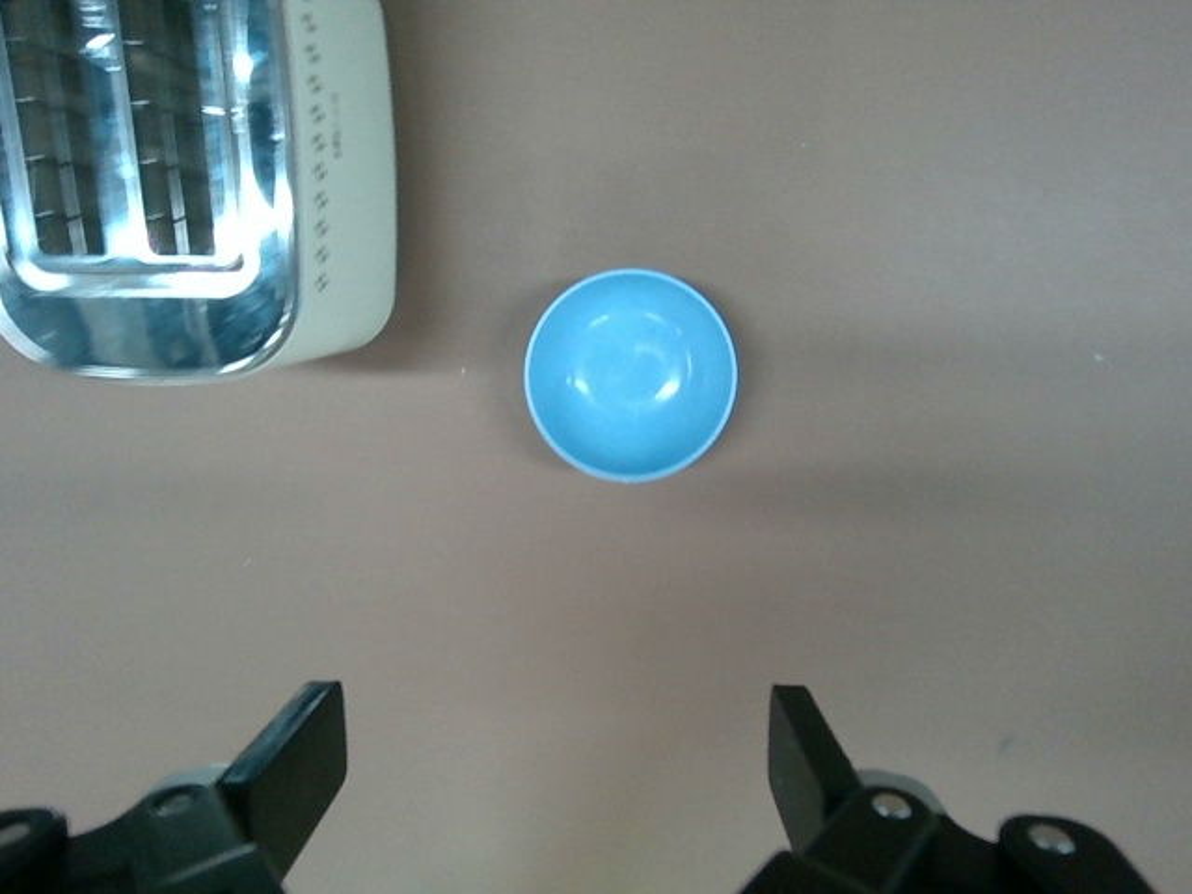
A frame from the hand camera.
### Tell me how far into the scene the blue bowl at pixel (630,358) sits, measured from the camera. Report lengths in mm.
approximately 494 mm

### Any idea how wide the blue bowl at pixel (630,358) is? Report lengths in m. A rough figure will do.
approximately 0.14 m

